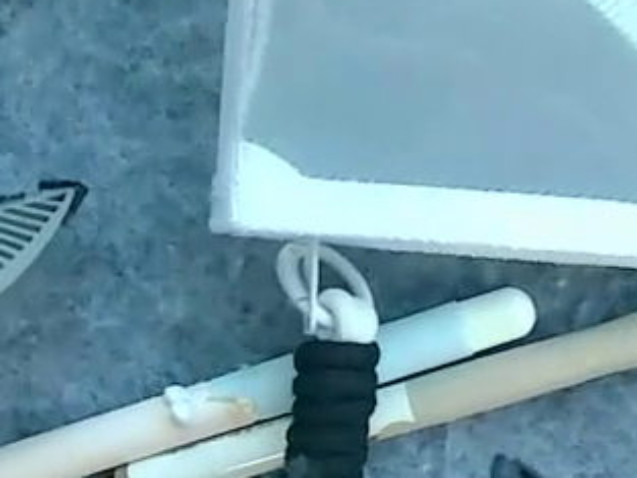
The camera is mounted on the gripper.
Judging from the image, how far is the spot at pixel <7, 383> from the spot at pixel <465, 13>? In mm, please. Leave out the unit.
129
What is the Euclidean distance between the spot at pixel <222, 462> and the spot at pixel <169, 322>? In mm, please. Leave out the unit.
34
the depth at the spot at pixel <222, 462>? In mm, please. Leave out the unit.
189
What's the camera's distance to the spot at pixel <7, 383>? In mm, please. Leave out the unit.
209
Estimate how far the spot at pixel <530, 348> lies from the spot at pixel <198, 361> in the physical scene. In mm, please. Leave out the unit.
72
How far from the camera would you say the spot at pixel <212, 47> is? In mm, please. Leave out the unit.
209
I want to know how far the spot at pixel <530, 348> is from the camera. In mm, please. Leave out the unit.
183
